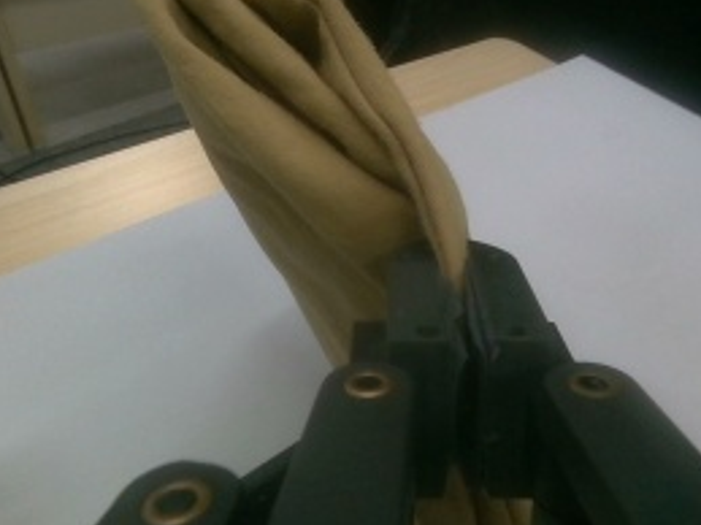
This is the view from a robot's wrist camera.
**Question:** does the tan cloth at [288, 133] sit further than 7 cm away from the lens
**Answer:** yes

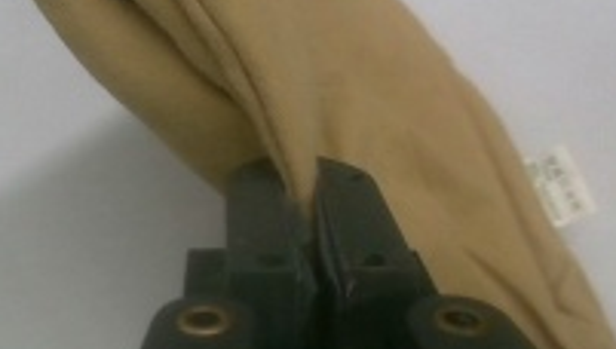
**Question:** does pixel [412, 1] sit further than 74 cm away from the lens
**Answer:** no

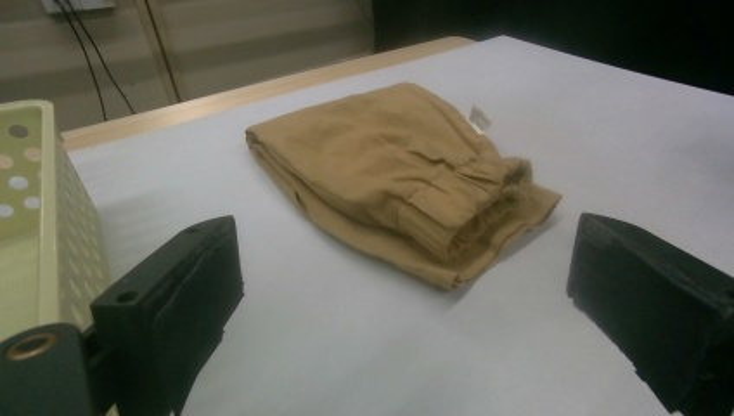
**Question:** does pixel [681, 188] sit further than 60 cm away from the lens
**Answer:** no

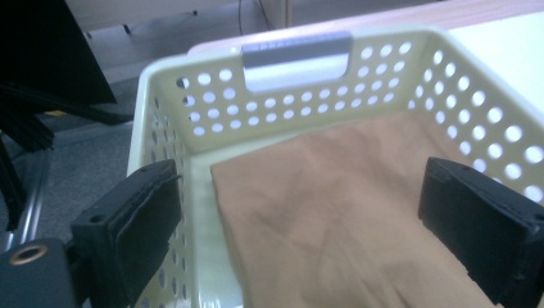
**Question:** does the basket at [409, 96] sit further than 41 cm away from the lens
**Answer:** no

